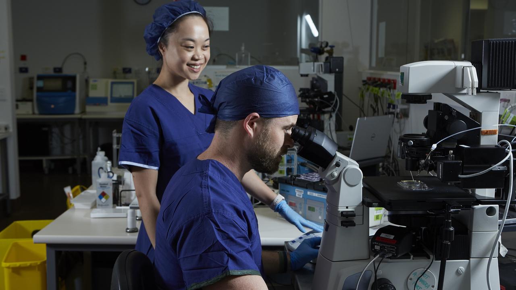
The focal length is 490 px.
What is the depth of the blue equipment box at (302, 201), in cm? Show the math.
Endpoints: (315, 172), (315, 222)
True size ≈ 21.6 cm
Size in pixels = 222 - 172 = 50 px
Depth = focal length × true size / size in pixels = 490 × 21.6 / 50 = 211.7 cm
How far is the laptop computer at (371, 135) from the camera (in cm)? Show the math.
Endpoints: (370, 116), (370, 159)
True size ≈ 24.1 cm
Size in pixels = 159 - 116 = 43 px
Depth = focal length × true size / size in pixels = 490 × 24.1 / 43 = 274.6 cm
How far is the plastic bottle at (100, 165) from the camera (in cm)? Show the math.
Endpoints: (99, 147), (93, 188)
True size ≈ 23.2 cm
Size in pixels = √((99 - 93)² + (188 - 147)²) = 41 px
Depth = focal length × true size / size in pixels = 490 × 23.2 / 41 = 277.3 cm
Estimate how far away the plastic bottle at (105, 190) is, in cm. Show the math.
Endpoints: (104, 171), (104, 208)
True size ≈ 17.7 cm
Size in pixels = 208 - 171 = 37 px
Depth = focal length × true size / size in pixels = 490 × 17.7 / 37 = 234.4 cm
